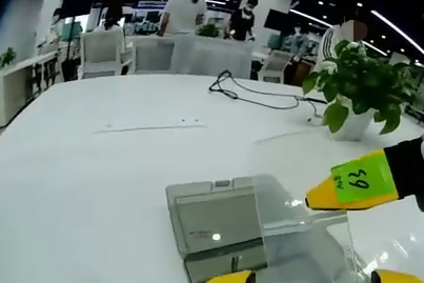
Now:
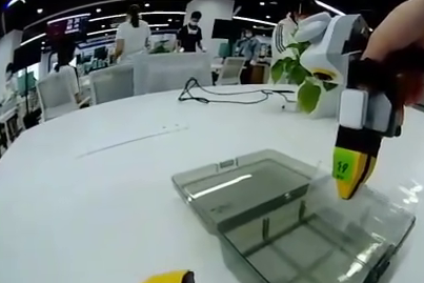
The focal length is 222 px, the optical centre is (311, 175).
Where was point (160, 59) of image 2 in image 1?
[204, 40]
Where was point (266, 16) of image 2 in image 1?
[323, 16]
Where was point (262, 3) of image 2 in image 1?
[321, 2]
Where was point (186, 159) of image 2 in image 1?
[192, 163]
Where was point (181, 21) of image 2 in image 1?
[238, 3]
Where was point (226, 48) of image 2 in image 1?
[276, 40]
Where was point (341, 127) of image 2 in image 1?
moved
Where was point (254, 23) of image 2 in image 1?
[309, 20]
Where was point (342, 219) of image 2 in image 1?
[315, 268]
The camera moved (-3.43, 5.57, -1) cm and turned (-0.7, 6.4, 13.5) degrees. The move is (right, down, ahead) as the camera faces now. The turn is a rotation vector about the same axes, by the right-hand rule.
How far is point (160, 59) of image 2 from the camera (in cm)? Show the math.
Same point in image 1: (204, 40)
Lens distortion: too large to triangulate
Depth ≈ 81.2 cm
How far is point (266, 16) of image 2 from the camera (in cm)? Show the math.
Same point in image 1: (323, 16)
Lens distortion: too large to triangulate
Depth ≈ 438.6 cm
